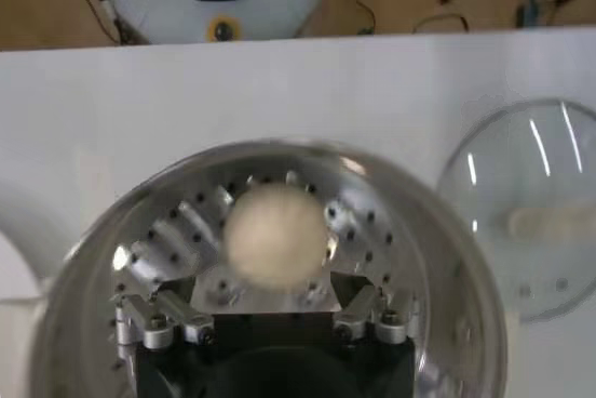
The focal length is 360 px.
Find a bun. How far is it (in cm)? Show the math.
Pixel: (275, 237)
Endpoints: (222, 237), (332, 237)
Size in pixels = 332 − 222 = 110 px
True size ≈ 7.8 cm
Depth = focal length × true size / size in pixels = 360 × 7.8 / 110 = 25.5 cm
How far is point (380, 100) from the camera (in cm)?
43.1
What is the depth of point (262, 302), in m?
0.287
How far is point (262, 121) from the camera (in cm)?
41.7
